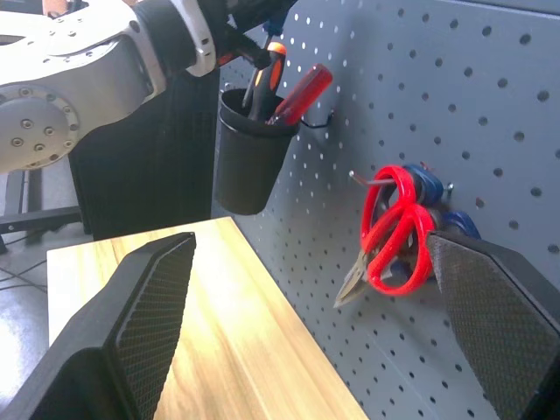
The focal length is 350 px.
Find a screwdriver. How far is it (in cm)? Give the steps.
Position in the image: (267, 82)
Edges: (256, 79), (279, 84)
Span in pixels = √((279 - 256)² + (84 - 79)²) = 24 px
True span ≈ 2.2 cm
Depth = focal length · true span / span in pixels = 350 · 2.2 / 24 = 32.1 cm
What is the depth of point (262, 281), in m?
0.51
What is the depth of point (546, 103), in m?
0.18
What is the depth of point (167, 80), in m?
0.23
